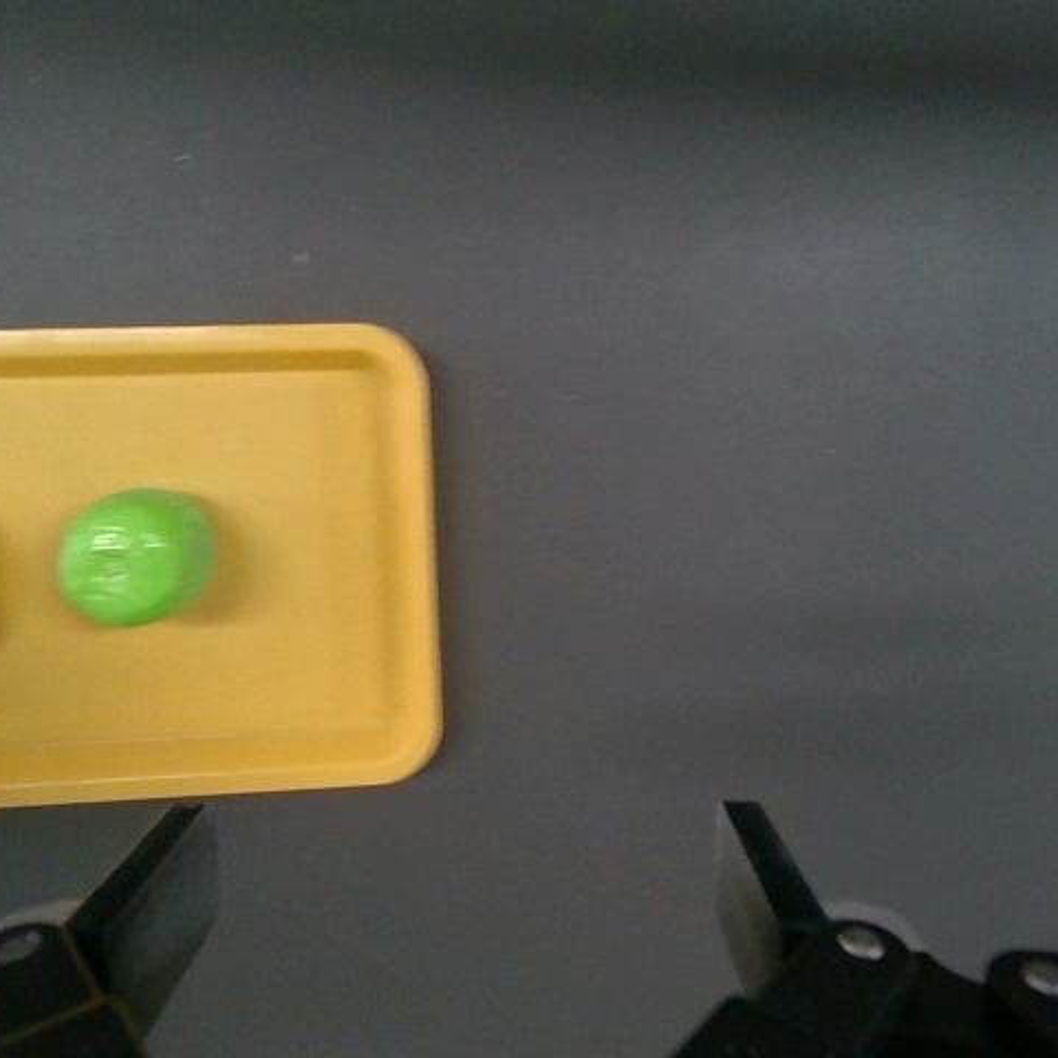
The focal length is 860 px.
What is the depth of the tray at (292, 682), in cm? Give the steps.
Real span ≈ 26.5 cm
Edge pixels: (107, 332), (125, 797)
Span in pixels = sqrt((125 - 107)^2 + (797 - 332)^2) = 465 px
Distance = focal length * real span / span in pixels = 860 * 26.5 / 465 = 49.0 cm
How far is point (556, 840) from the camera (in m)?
0.546
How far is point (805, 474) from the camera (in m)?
0.528
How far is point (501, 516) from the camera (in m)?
0.512
